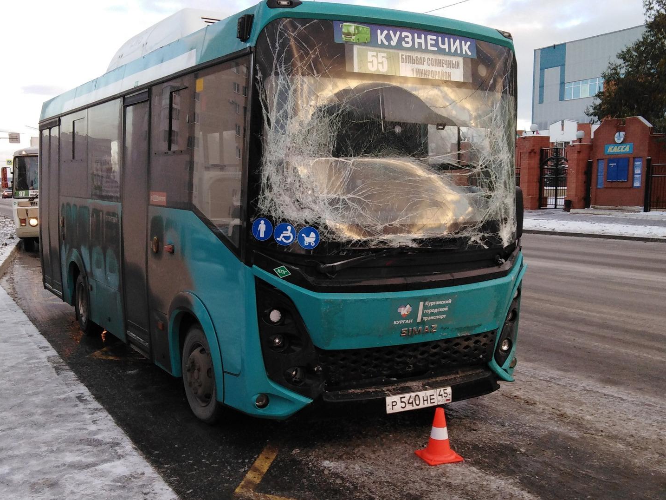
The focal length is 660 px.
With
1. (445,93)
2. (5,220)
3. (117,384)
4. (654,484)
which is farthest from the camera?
(5,220)

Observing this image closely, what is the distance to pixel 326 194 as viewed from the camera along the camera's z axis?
4126 mm

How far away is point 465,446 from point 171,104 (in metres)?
3.34

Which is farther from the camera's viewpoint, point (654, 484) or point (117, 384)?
point (117, 384)

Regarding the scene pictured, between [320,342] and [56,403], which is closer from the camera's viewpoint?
[320,342]

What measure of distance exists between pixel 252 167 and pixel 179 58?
157cm

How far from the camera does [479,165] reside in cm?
474

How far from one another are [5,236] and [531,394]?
22619 mm

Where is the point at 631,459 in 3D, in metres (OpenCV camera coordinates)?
(1.93, 1.35, 4.24)

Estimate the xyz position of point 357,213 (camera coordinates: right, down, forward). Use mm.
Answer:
(155, -227, 4154)

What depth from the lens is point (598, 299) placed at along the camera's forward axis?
9.87 meters

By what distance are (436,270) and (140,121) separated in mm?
3010

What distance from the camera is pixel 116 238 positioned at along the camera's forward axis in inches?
251

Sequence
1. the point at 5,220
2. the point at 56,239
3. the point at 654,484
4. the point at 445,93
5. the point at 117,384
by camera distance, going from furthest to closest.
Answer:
the point at 5,220, the point at 56,239, the point at 117,384, the point at 445,93, the point at 654,484

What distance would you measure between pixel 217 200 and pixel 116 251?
2463 mm

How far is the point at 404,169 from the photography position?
4.39 meters

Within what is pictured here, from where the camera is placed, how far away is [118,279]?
21.2ft

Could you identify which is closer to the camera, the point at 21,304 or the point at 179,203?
the point at 179,203

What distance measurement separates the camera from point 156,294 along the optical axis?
5.43 m

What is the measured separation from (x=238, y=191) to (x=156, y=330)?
6.29ft

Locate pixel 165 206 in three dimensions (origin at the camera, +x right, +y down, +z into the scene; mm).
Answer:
(-1308, -343, 5173)

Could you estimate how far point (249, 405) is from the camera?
4247 millimetres

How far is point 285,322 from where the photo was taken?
4130mm
